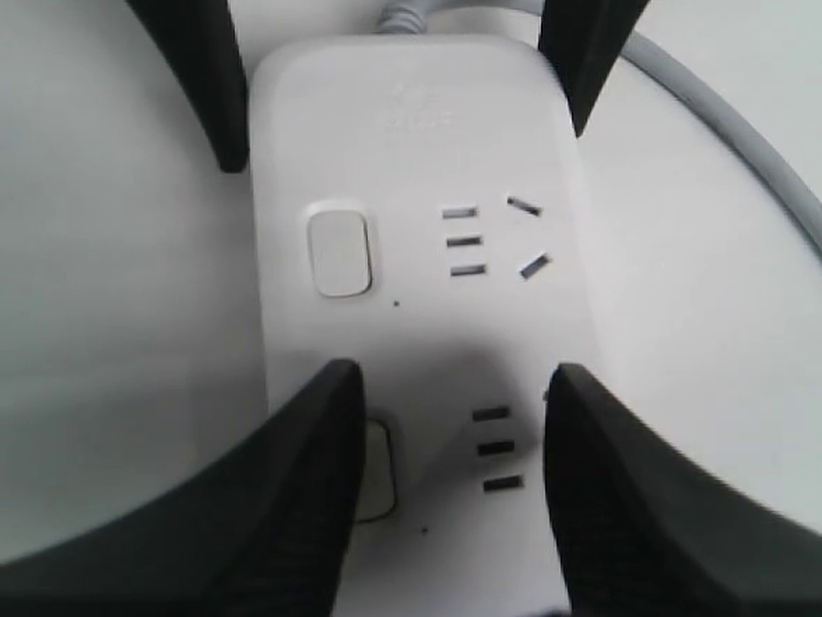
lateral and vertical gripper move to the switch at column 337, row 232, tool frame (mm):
23 to the left and 30 up
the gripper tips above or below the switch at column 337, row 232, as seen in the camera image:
below
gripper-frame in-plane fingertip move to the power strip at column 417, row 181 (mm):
7 to the left and 38 up
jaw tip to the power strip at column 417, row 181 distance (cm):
5.4
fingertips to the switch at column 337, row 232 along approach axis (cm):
2.9
